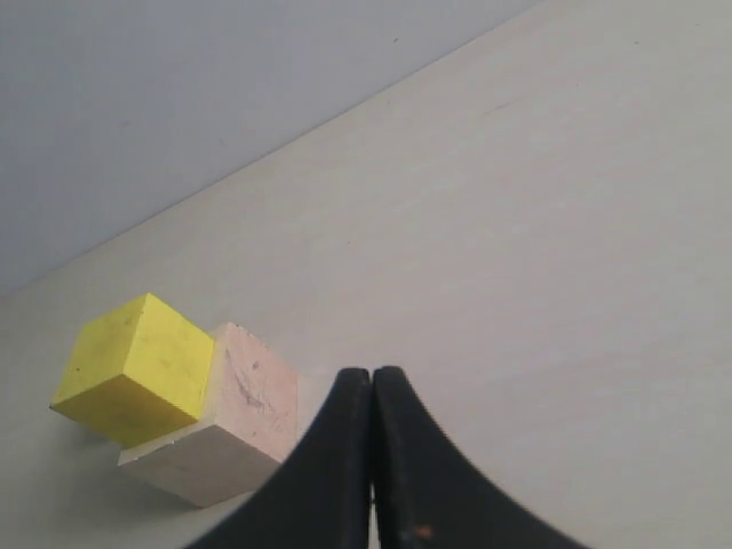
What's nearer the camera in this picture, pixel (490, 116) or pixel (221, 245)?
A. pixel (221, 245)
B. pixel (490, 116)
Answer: B
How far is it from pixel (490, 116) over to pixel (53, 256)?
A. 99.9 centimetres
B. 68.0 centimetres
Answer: B
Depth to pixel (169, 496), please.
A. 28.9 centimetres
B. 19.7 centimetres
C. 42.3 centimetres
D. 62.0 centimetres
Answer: C
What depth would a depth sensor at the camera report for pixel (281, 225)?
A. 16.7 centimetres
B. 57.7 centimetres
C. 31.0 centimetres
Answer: B
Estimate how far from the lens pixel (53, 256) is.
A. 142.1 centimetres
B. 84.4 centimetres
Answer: B
